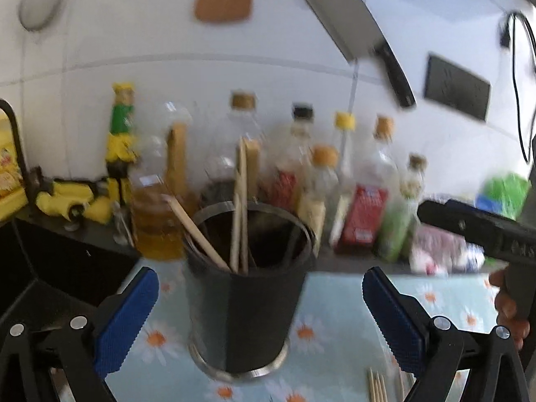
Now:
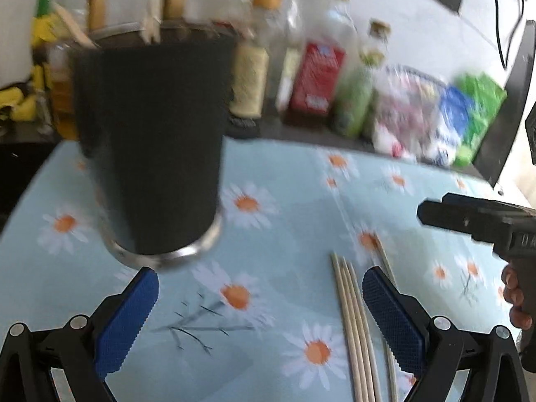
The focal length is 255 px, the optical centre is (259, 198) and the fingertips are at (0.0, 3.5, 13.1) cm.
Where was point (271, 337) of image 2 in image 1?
out of view
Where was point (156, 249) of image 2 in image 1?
[240, 368]
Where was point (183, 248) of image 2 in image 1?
[260, 368]
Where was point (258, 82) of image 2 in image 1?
[317, 230]
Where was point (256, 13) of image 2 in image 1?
[316, 170]
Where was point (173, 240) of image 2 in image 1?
[254, 365]
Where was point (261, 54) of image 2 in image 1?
[319, 206]
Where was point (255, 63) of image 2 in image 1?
[315, 214]
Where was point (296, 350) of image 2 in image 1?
out of view
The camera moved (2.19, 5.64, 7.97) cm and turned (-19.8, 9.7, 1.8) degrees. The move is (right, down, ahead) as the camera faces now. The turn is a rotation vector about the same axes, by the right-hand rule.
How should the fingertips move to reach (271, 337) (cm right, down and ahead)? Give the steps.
In image 1: out of view, so can't triangulate
Depth by eye ≈ 16.3 cm
Right of the camera ≈ 0.9 cm
Down from the camera ≈ 10.0 cm
Offset = (right, down, depth) - fingertips = (0.9, 10.0, 16.3) - (0.0, 3.5, 13.1) = (0.9, 6.5, 3.2) cm
Would the fingertips close on that exact spot? no
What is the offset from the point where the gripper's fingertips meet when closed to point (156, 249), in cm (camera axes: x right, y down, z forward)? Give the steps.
In image 1: (240, 368)
Lens distortion: too large to triangulate
Depth by eye ≈ 18.1 cm
Right of the camera ≈ -7.9 cm
Down from the camera ≈ 3.9 cm
Offset = (right, down, depth) - fingertips = (-7.9, 3.9, 18.1) - (0.0, 3.5, 13.1) = (-7.9, 0.4, 5.0) cm
Would the fingertips close on that exact spot? no
